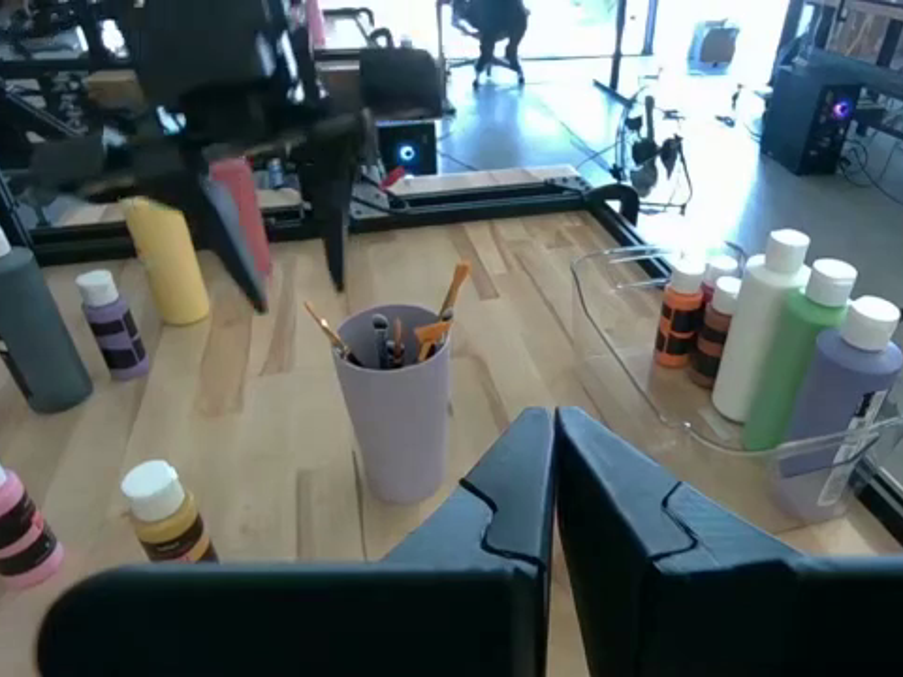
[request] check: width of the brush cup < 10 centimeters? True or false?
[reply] True.
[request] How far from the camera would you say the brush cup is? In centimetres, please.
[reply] 38
